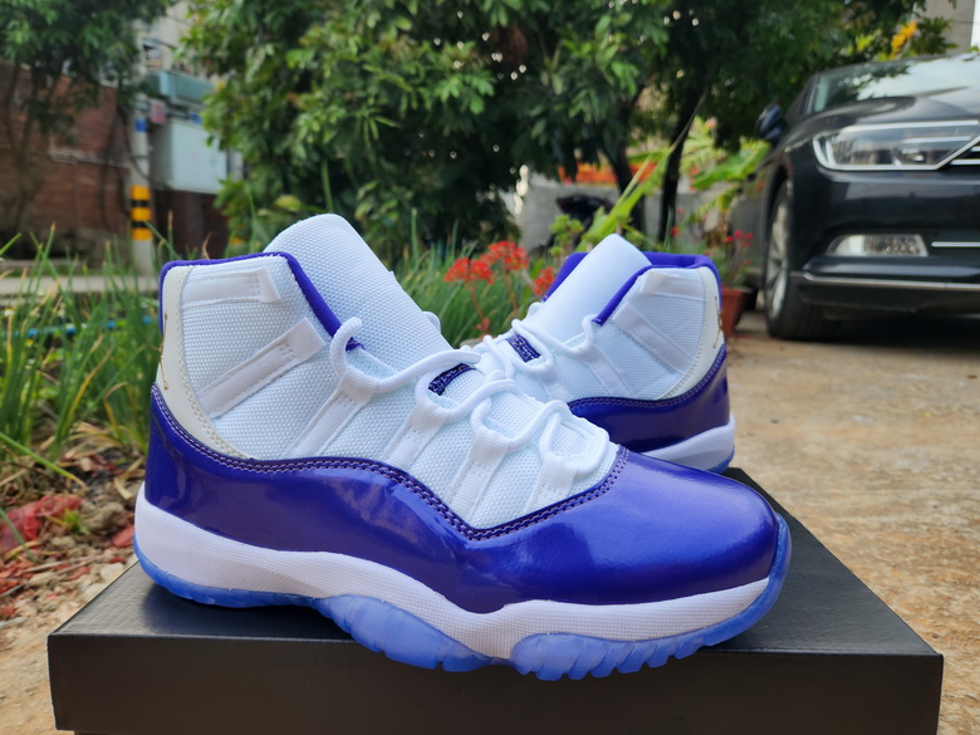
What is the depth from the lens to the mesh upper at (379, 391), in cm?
28.3
